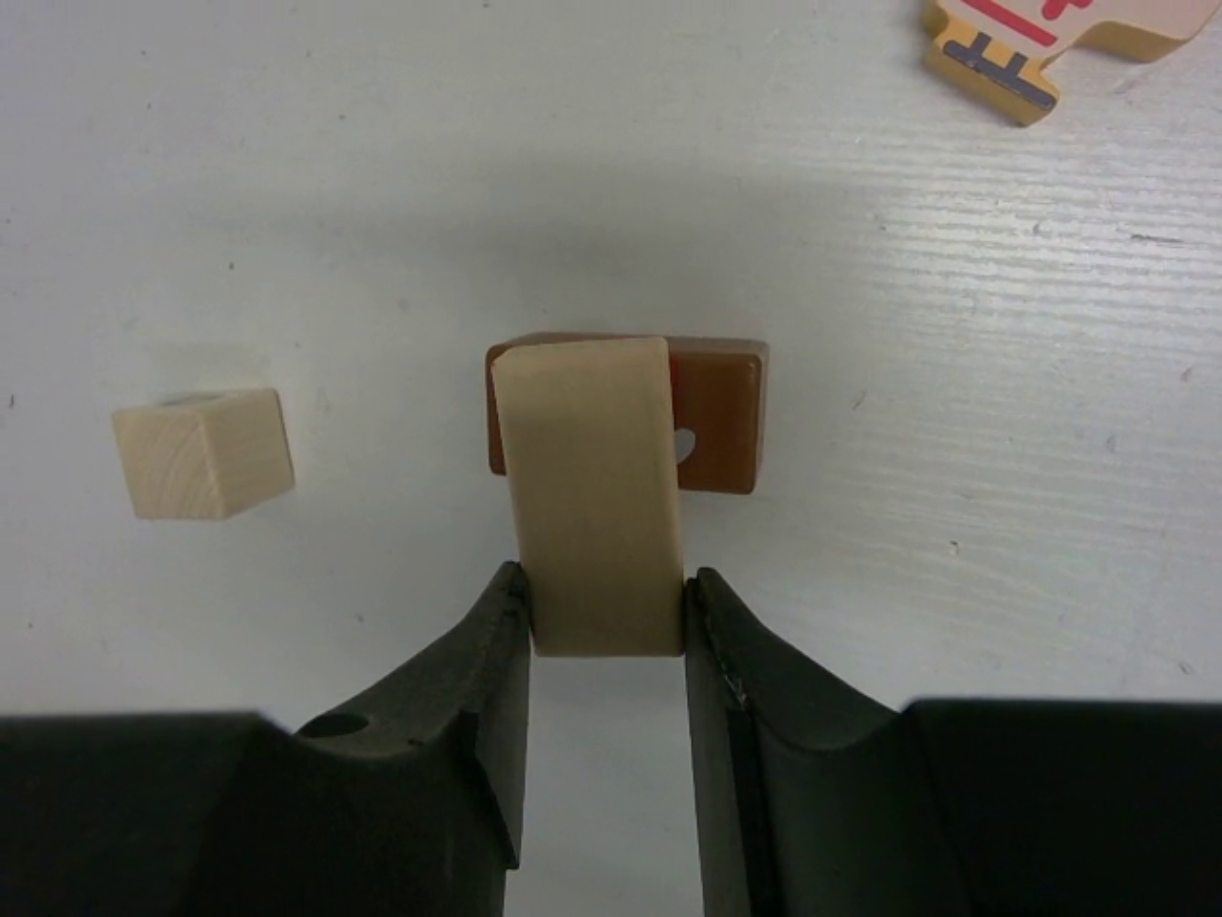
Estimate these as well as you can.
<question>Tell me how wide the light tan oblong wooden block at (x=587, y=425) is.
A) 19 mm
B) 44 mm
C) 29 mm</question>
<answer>C) 29 mm</answer>
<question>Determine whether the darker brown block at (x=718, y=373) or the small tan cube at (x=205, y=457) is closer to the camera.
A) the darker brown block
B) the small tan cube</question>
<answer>A) the darker brown block</answer>
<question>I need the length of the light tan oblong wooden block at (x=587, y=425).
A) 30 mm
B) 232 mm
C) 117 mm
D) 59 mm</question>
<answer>D) 59 mm</answer>
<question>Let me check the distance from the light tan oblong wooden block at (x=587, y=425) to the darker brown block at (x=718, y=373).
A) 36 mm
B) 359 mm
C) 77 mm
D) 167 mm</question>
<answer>A) 36 mm</answer>
